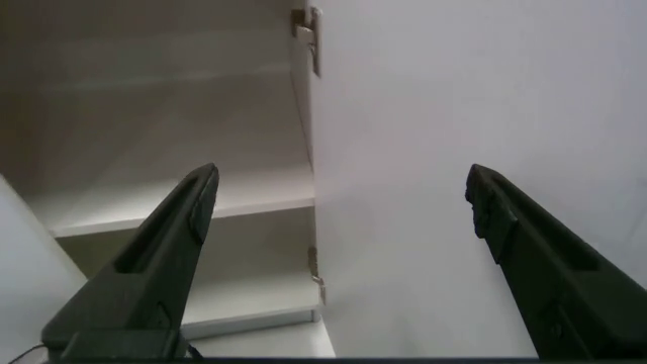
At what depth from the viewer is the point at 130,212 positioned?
1.541 feet

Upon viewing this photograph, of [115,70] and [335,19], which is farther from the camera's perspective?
[115,70]

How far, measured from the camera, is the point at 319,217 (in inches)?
18.85

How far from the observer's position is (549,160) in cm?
10.9

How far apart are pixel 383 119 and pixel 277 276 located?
53.7 cm

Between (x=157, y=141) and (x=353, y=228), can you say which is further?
(x=157, y=141)

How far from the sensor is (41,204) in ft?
1.61

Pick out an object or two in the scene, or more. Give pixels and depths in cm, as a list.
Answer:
- open door (455, 152): 15.4 cm

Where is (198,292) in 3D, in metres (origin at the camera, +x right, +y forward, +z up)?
(-0.242, 0.658, -0.219)

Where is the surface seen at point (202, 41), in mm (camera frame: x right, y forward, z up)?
(-251, 703, 301)

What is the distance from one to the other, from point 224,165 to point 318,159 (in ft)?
0.65

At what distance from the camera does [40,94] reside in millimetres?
693

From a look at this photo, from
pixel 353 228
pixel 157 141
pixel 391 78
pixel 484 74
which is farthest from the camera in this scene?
pixel 157 141

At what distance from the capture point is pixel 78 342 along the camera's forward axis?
6.1 centimetres

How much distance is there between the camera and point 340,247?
16.09 inches

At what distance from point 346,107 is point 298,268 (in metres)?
0.49

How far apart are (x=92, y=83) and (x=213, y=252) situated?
1.503 ft

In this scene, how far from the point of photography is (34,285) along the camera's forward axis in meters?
0.49
